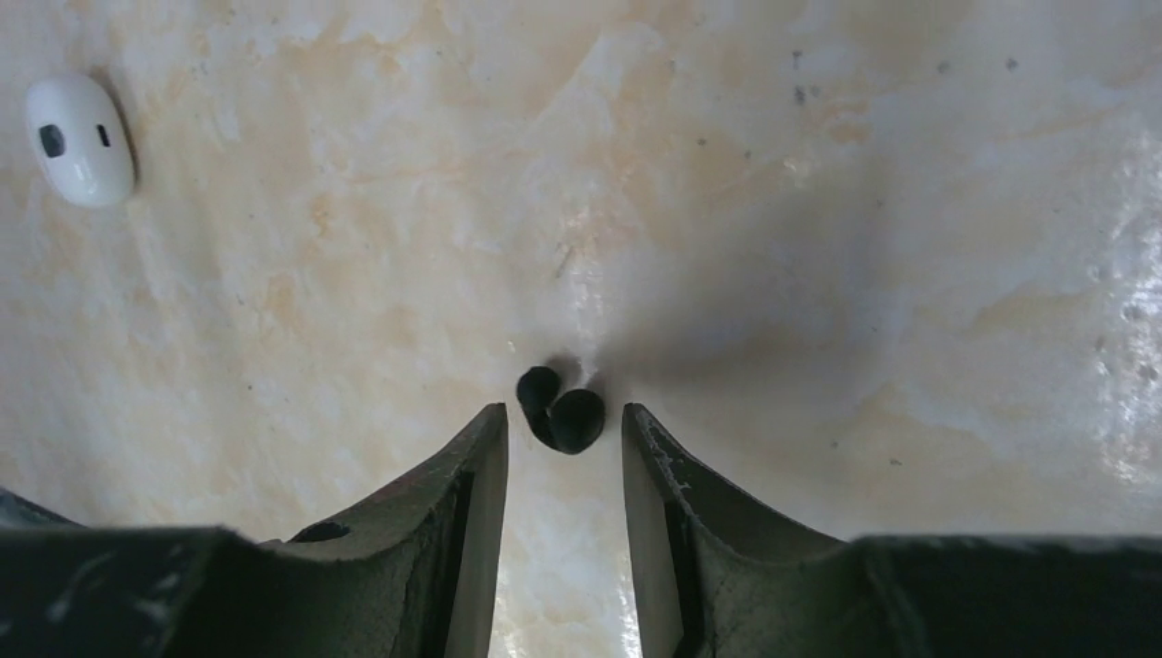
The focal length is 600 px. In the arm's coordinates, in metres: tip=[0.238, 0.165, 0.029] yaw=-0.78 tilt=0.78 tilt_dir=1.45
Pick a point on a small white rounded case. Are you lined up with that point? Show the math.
Small white rounded case: at (70, 110)
Going straight down, the gripper lands at: (592, 397)
Gap right in the picture ~ -0.229 m
Gap up in the picture ~ 0.081 m
Picture right, in the arm's axes = (cos(yaw), sin(yaw)) = (cos(-0.78), sin(-0.78)) = (0.711, -0.703)
Picture up, in the arm's axes = (-sin(yaw), cos(yaw)) = (0.703, 0.711)
Move = gap right * picture right + gap up * picture up = -0.229 * (0.711, -0.703) + 0.081 * (0.703, 0.711) = (-0.106, 0.219) m
Target = tip + move = (0.238, 0.165) + (-0.106, 0.219) = (0.132, 0.384) m
Distance to move = sqrt((-0.106)**2 + 0.219**2) = 0.243 m
Lined up (within 0.02 m)? 0.243 >= 0.02, so no
